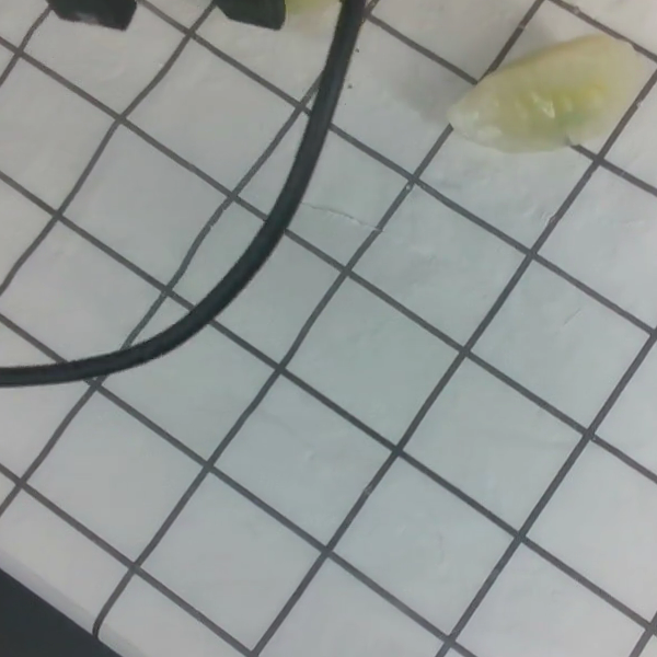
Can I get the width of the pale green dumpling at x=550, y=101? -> 0.031 m or so.
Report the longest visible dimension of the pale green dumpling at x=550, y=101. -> Around 0.069 m, longest side.
